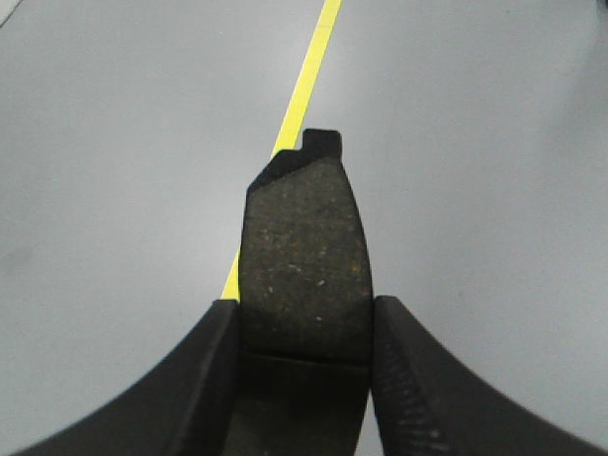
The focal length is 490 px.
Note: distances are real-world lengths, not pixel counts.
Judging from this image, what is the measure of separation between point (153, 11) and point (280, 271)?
183.4cm

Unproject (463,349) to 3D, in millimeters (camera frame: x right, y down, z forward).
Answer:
(331, 252, 1031)

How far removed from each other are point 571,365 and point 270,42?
1216mm

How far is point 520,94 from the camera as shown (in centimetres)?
134.7

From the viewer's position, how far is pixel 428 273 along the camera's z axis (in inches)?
44.27

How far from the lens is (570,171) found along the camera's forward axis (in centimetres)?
121.3

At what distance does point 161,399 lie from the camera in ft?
0.245

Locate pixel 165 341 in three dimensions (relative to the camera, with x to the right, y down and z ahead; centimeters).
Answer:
(-30.6, 25.1, 109.7)

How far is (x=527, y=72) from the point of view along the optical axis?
1.382m

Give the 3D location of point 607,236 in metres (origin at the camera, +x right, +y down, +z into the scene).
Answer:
(0.690, 0.020, 1.122)

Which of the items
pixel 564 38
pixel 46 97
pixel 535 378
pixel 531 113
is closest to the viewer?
pixel 535 378

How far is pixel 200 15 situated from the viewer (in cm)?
166.1

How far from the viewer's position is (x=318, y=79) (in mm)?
1461

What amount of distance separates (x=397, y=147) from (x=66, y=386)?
971 mm

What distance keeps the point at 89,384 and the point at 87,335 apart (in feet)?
0.365

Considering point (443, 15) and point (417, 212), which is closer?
point (417, 212)

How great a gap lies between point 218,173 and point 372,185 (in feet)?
1.347

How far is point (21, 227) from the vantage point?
131.0cm

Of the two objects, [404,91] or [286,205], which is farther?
[404,91]

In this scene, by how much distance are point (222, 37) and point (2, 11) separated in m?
0.856

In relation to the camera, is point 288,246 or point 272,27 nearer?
point 288,246

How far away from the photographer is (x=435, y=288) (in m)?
1.106

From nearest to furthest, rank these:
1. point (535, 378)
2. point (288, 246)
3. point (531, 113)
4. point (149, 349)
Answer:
point (288, 246)
point (535, 378)
point (149, 349)
point (531, 113)
